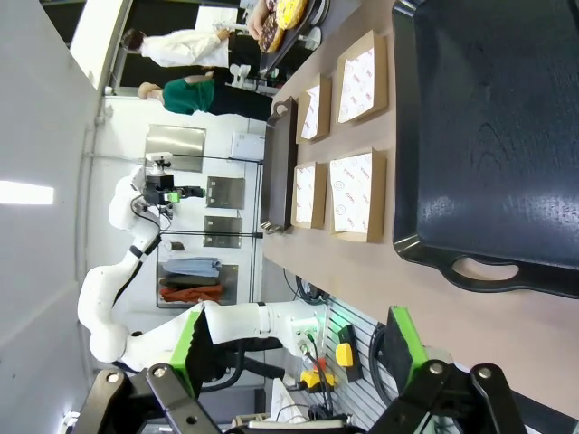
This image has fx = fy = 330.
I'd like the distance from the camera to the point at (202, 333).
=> 4.9 in
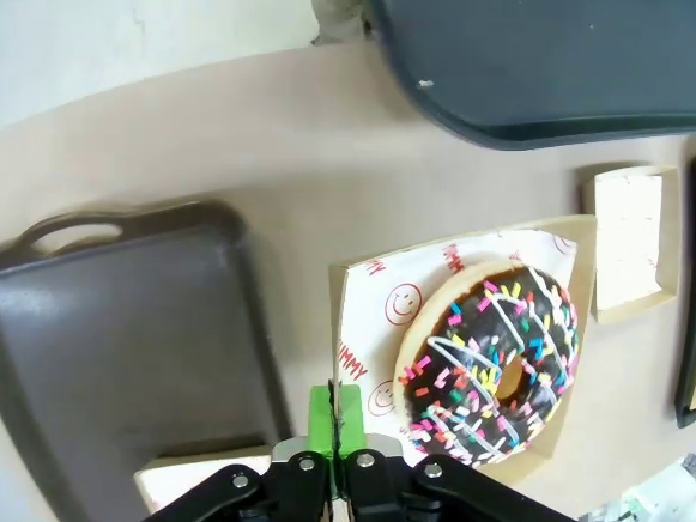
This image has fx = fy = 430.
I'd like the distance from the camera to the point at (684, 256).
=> 16.4 in
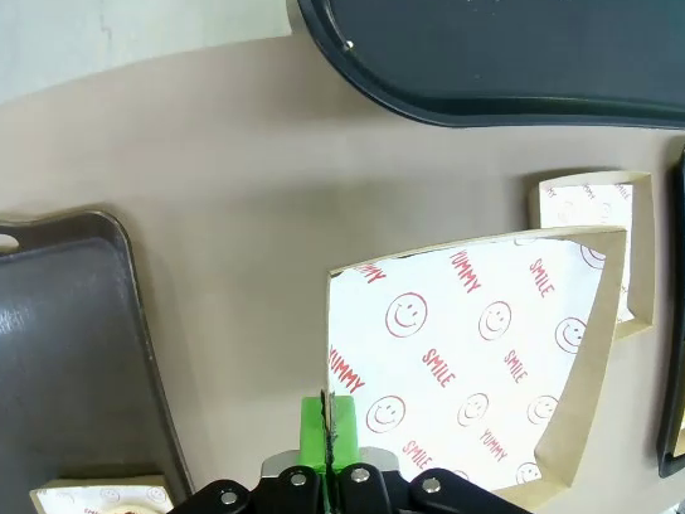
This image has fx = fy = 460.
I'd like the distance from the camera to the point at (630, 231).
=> 14.6 in
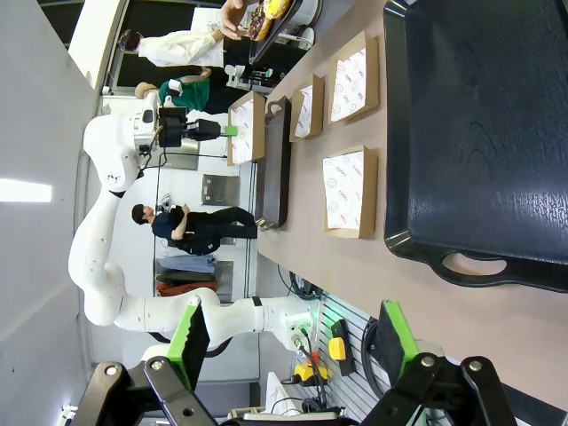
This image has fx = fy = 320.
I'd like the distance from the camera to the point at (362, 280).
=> 19.9 in
